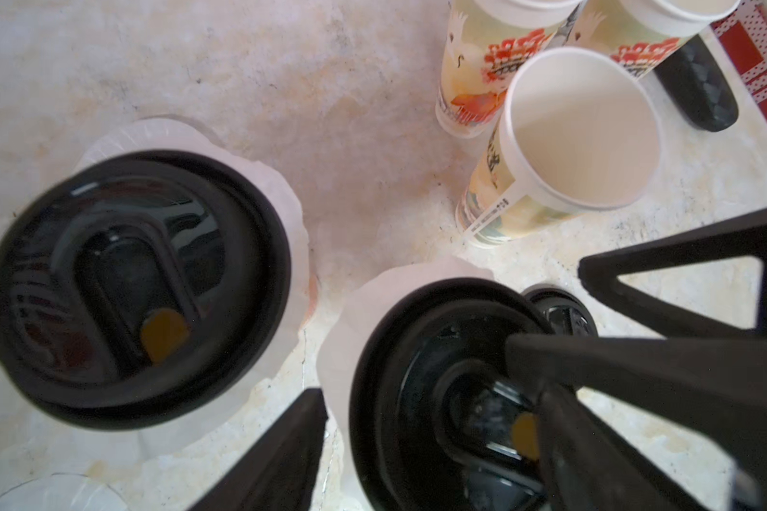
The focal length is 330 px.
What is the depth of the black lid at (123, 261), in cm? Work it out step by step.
Real size ≈ 8.1 cm
Opposite edges: (76, 175), (202, 403)
Apparent size = √((202 - 76)² + (403 - 175)²) = 260 px
Depth = focal length · real size / apparent size = 330 · 8.1 / 260 = 10.3 cm
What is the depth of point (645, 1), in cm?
20.5
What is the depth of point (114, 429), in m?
0.10
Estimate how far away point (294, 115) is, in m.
0.32
